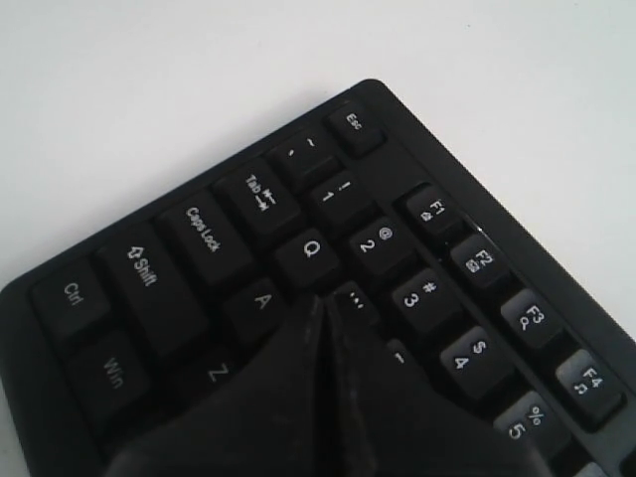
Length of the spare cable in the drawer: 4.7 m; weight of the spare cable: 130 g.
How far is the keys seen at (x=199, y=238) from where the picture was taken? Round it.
Approx. 14 cm

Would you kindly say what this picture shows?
It shows a close view of part of a computer keyboard resting on a smooth surface, with a dark shape in front of it.

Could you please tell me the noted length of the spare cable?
It's 4.7 m.

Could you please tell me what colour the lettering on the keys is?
The lettering on the keys is white.

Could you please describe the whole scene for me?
A black keyboard lies at an angle on a plain, pale surface, with its Esc key towards the top and keys such as Ctrl, Shift and Tab along one side. A dark, blurry shape, which may be part of the gripper, covers some of the keys at the bottom of the view.

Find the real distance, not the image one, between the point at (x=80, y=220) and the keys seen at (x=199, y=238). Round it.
Approx. 5 cm

